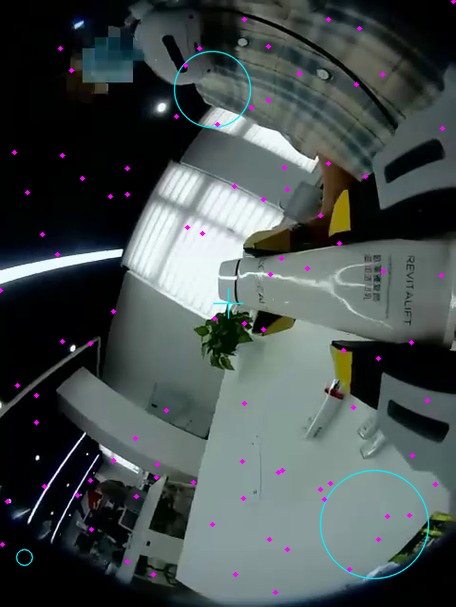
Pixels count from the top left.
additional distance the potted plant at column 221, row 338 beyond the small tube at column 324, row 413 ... 2.4 feet
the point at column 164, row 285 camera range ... 8.6 feet
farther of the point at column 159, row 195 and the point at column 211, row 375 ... the point at column 211, row 375
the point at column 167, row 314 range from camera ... 8.8 feet
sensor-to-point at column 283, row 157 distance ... 7.3 feet
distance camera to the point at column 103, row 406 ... 6.2 feet
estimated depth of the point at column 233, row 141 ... 7.3 feet
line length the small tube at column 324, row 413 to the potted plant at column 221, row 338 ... 2.6 feet
